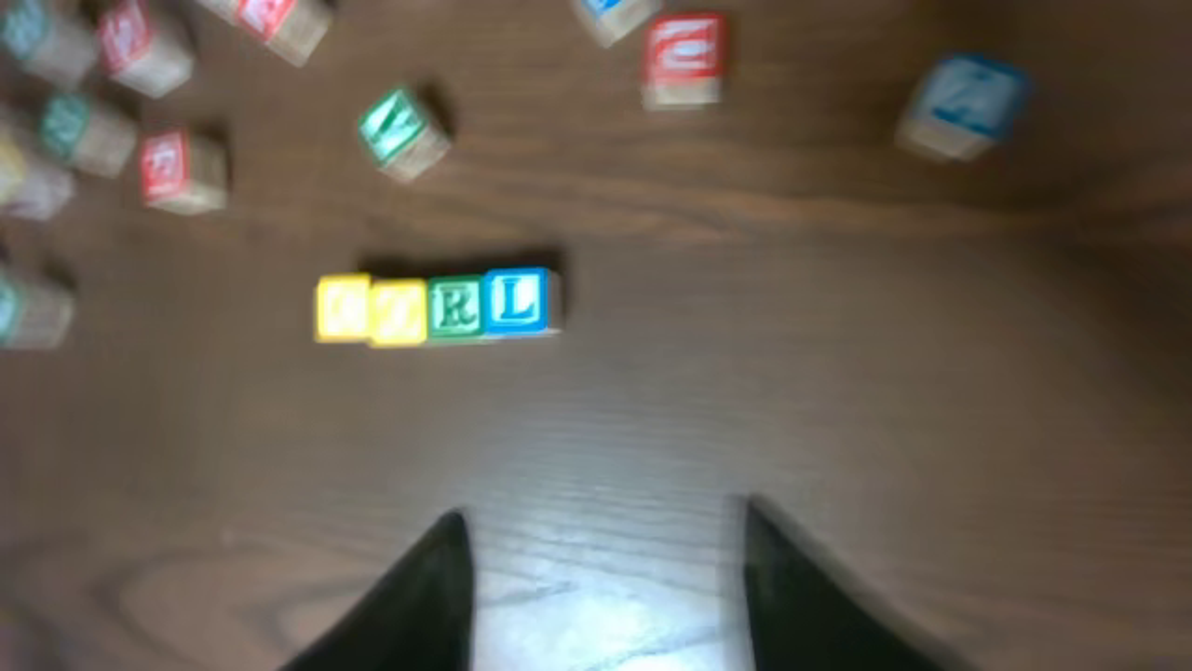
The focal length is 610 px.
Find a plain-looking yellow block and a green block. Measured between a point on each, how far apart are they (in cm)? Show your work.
Plain-looking yellow block: pixel (399, 295), depth ≈ 30.1 cm
Green block: pixel (457, 304), depth ≈ 29.5 cm
Offset in the image plane ≈ 3.1 cm
Depth offset = 30.1 - 29.5 = 0.6 cm
Distance = √(offset in the image plane² + depth offset²) = √(3.1² + 0.6²) = 3.2 cm
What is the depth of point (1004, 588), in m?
0.271
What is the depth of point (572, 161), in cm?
31.6
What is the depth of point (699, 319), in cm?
30.1
